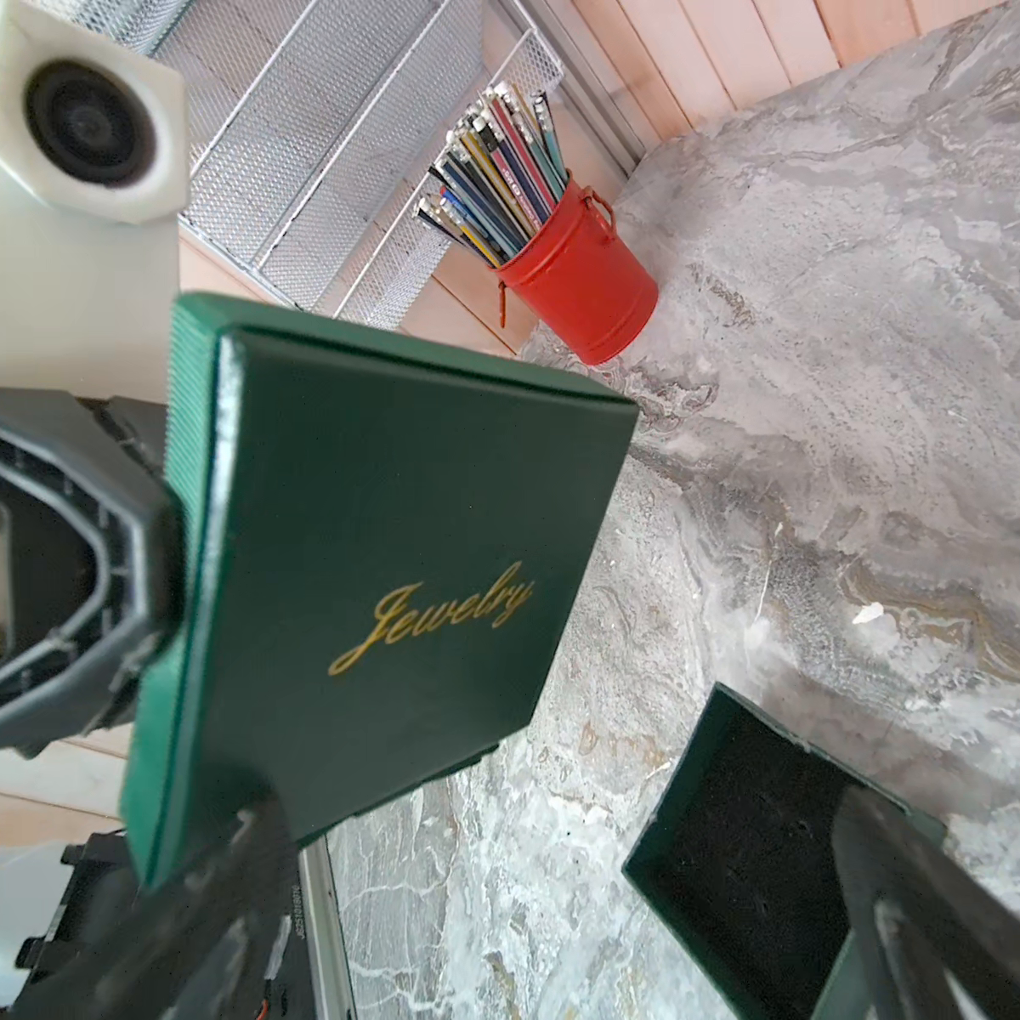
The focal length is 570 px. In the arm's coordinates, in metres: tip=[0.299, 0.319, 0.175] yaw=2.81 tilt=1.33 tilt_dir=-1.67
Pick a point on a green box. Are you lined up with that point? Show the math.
Green box: pixel (732, 865)
Spot straight below the gripper: (922, 961)
Offset right in the picture: about -0.051 m
Offset up in the picture: about 0.029 m
Picture right, in the arm's axes = (cos(yaw), sin(yaw)) = (cos(2.81), sin(2.81)) = (-0.946, 0.326)
Picture up, in the arm's axes = (-sin(yaw), cos(yaw)) = (-0.326, -0.946)
Move = offset right * picture right + offset up * picture up = -0.051 * (-0.946, 0.326) + 0.029 * (-0.326, -0.946) = (0.039, -0.044) m
Goal = tip + move = (0.299, 0.319) + (0.039, -0.044) = (0.338, 0.275) m
Length of the move = sqrt(0.039^2 + (-0.044)^2) = 0.059 m
Lined up (within 0.02 m)? 0.059 >= 0.02, so no
